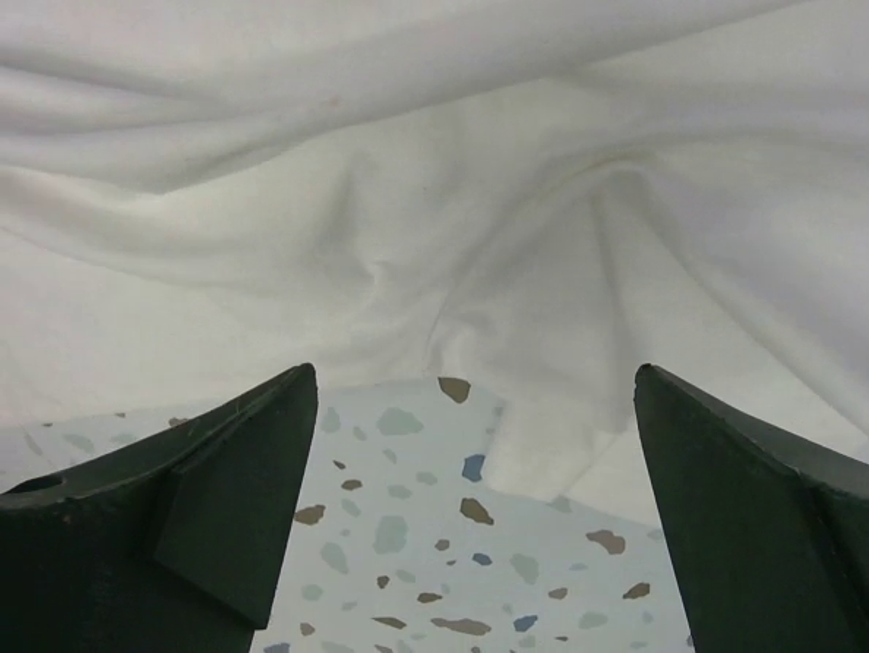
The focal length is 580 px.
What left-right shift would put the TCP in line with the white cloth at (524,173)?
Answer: Approximately 1.7 cm to the right.
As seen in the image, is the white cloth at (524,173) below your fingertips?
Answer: No.
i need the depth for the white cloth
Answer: It's 19.8 cm away.
